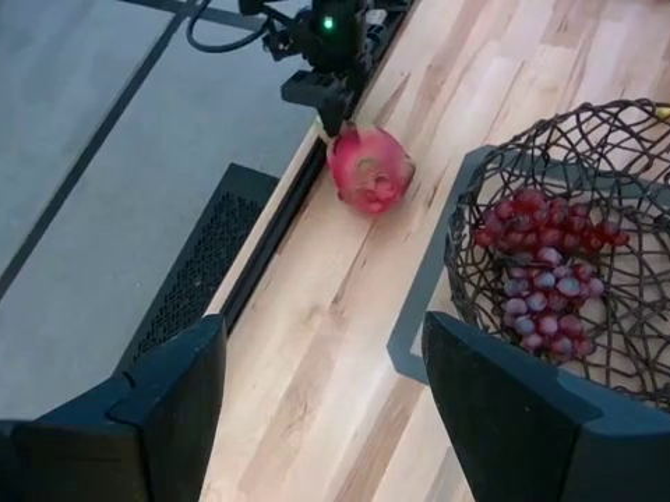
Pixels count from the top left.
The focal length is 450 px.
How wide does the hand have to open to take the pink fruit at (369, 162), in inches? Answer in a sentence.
The estimated width of the pink fruit at (369, 162) is 4.0 in.
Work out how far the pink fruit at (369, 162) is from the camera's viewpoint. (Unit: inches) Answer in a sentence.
The estimated depth of the pink fruit at (369, 162) from the camera is 19.8 in.
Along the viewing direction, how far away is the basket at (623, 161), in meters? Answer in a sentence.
The camera is separated from the basket at (623, 161) by 0.503 m.
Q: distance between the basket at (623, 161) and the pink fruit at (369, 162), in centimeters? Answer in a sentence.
The estimated distance from the pink fruit at (369, 162) to the basket at (623, 161) is 28.7 cm.
